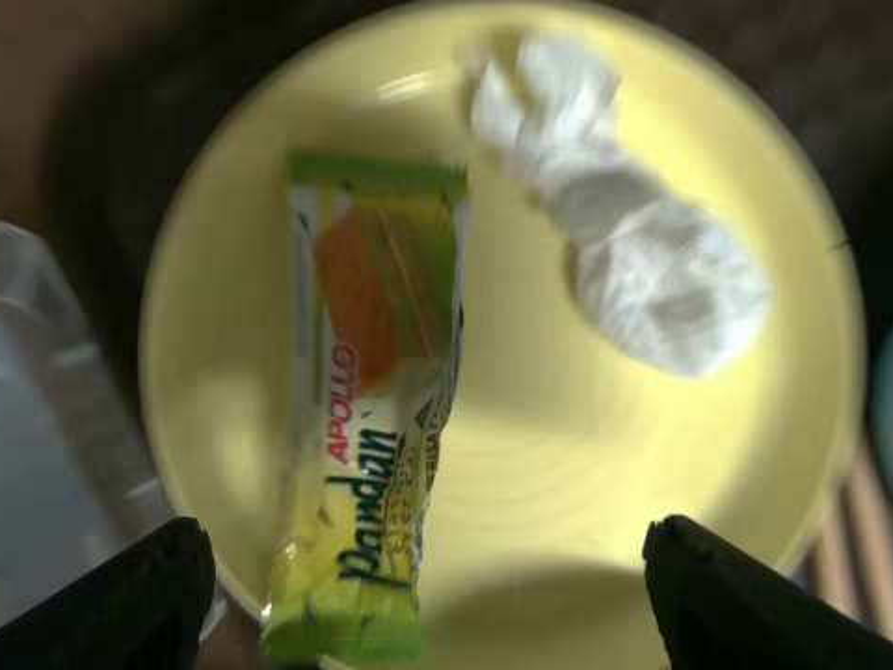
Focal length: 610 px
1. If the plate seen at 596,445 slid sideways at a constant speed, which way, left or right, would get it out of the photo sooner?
right
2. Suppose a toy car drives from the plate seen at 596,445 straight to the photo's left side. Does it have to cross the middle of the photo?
yes
